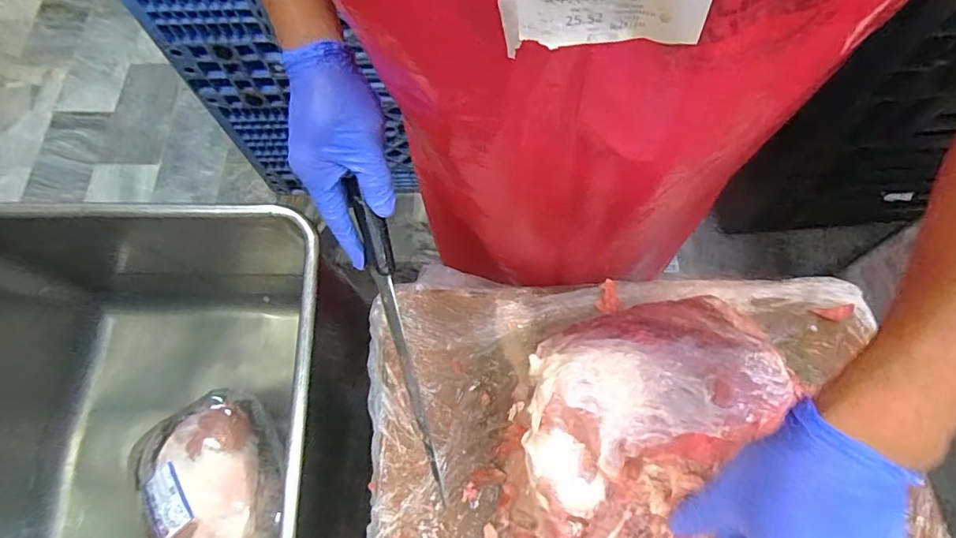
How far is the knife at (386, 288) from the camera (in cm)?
43.0
